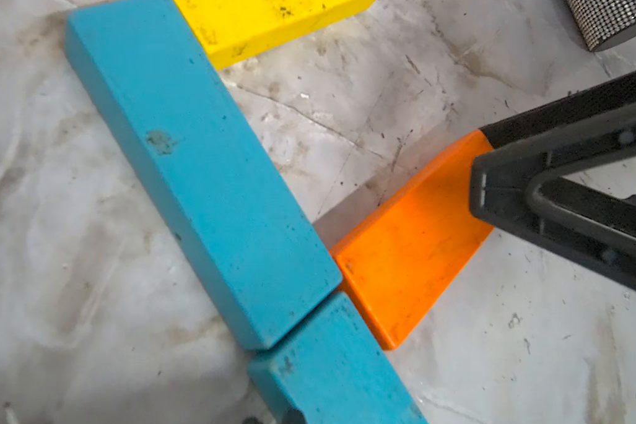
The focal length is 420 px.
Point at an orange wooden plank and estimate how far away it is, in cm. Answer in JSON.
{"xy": [402, 256], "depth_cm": 11.9}
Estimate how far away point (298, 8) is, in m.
0.129
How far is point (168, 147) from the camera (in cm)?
9.6
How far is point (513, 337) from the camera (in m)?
0.151
